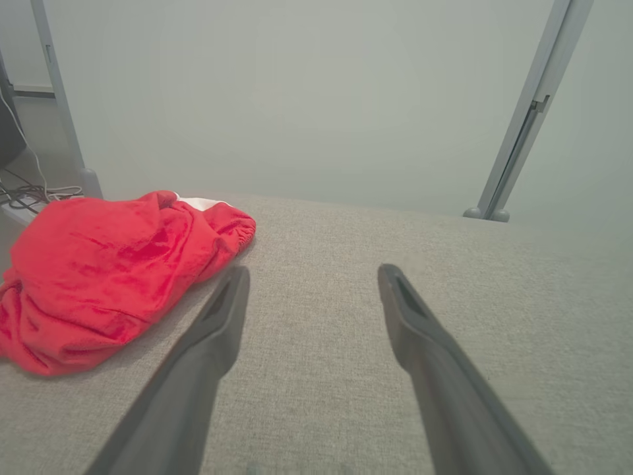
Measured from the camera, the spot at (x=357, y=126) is 0.71 meters away.
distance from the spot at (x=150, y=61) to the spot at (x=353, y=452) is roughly 0.78 meters
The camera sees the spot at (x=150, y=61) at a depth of 0.66 meters.
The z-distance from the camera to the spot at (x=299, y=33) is 0.63 meters.
